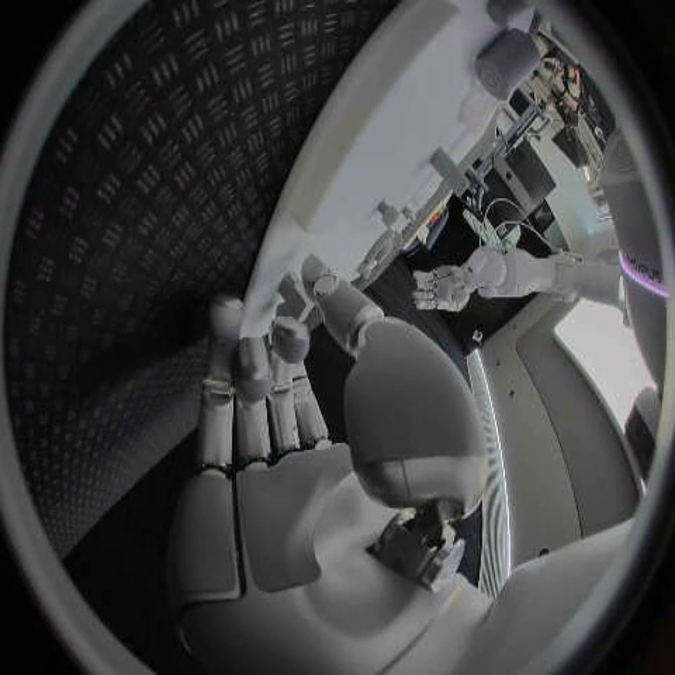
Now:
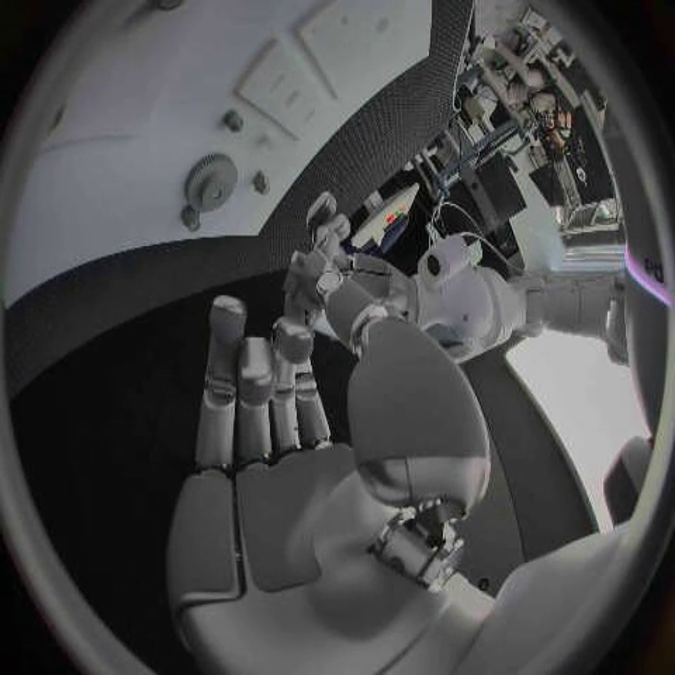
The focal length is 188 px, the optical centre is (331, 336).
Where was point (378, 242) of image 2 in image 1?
[423, 240]
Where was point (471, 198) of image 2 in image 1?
[508, 189]
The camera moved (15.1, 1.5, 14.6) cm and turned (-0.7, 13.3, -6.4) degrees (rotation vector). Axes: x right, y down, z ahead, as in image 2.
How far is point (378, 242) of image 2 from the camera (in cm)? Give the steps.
Same point in image 1: (423, 240)
Lens distortion: too large to triangulate
Depth by eye ≈ 161.5 cm
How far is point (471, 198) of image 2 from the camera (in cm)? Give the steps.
Same point in image 1: (508, 189)
Lens distortion: too large to triangulate
Depth by eye ≈ 80.9 cm
